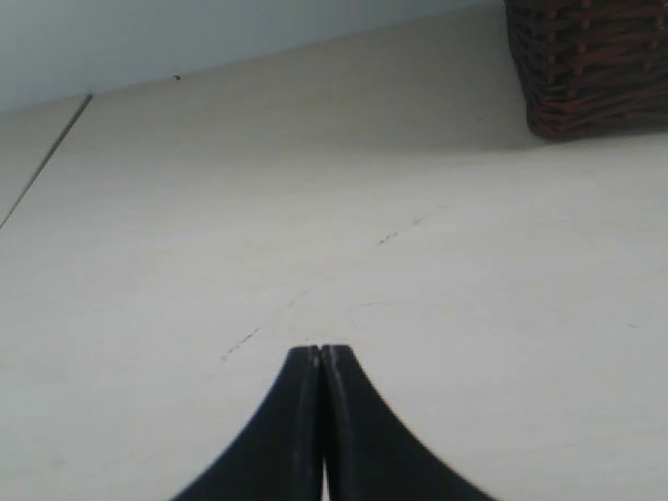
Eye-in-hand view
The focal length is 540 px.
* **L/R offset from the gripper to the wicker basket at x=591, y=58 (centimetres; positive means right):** 18
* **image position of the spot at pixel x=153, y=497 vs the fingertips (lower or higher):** lower
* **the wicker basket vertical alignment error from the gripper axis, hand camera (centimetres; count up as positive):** 6
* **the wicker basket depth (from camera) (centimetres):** 35
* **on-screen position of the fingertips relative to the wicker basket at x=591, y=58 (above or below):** below
